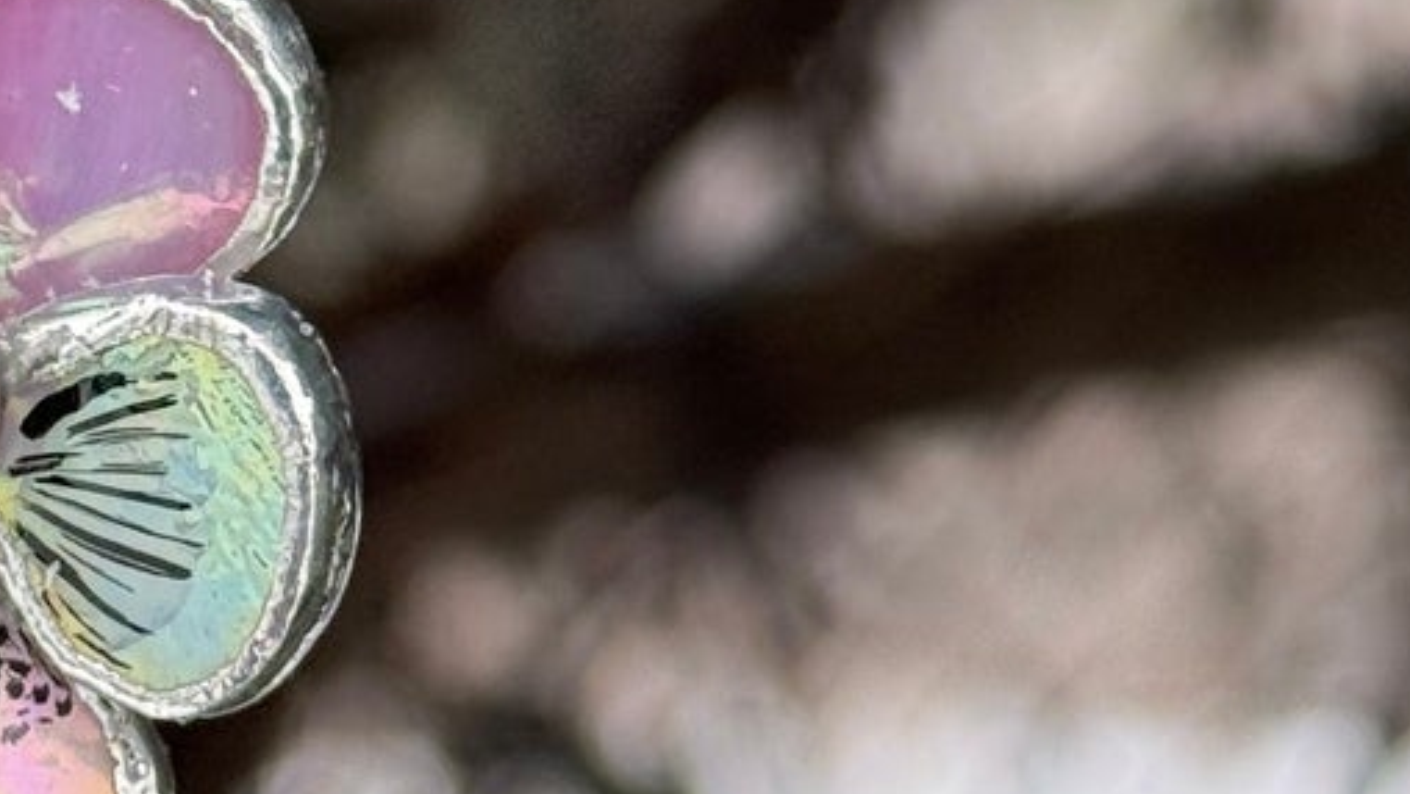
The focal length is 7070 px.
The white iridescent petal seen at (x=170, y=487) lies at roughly 17 centimetres from the camera.
